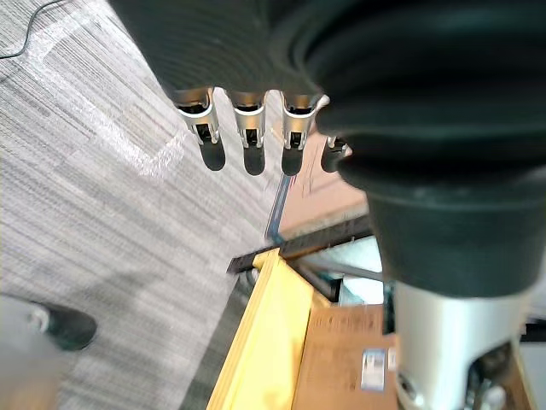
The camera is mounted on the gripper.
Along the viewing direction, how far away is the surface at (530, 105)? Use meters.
0.038 m
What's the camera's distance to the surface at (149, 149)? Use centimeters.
67.8 cm
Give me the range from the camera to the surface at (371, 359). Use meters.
0.447 m
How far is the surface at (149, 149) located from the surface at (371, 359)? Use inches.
27.7 in
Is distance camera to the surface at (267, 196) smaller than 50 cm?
no
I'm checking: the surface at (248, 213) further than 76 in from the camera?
no
